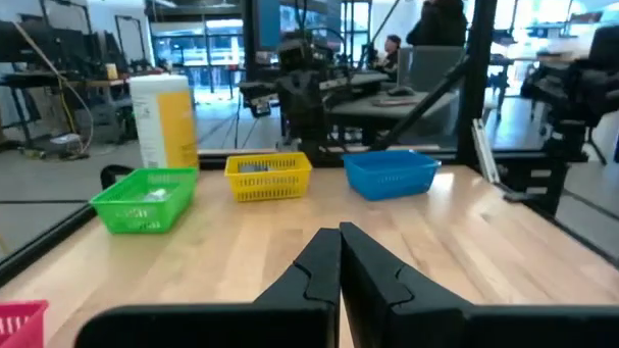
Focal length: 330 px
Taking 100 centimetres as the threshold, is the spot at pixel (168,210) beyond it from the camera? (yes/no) no
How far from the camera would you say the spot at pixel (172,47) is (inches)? around 150.6 inches
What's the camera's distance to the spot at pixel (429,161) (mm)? around 621 millimetres
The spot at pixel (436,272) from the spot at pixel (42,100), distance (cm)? around 432.9 centimetres
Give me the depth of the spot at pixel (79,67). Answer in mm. around 3334 millimetres
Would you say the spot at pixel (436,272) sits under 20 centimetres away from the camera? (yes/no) no
